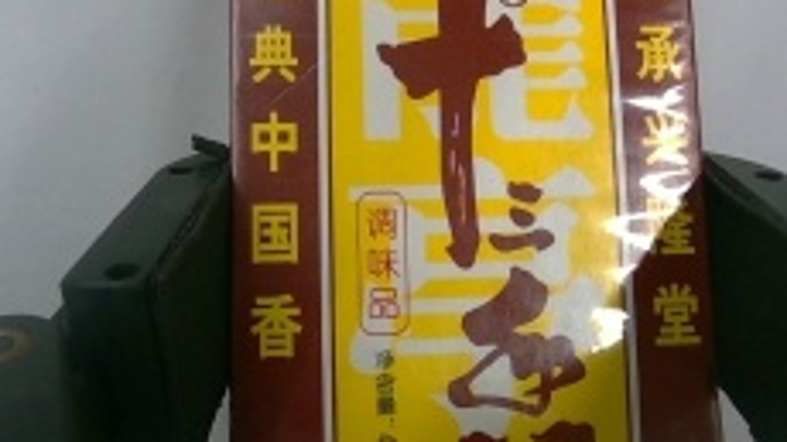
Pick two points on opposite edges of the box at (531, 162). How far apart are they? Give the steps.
Physical size ≈ 5.4 cm
Edge pixels: (234, 162), (699, 162)
Size in pixels = 699 - 234 = 465 px
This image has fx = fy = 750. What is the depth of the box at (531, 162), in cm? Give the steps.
Distance from the camera = focal length · physical size / size in pixels = 750 · 5.4 / 465 = 8.7 cm
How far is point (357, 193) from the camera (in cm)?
8.3
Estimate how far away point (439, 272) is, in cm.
8.3
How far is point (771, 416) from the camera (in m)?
0.077
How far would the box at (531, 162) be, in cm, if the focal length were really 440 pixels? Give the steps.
Distance from the camera = focal length · physical size / size in pixels = 440 · 5.4 / 465 = 5.1 cm
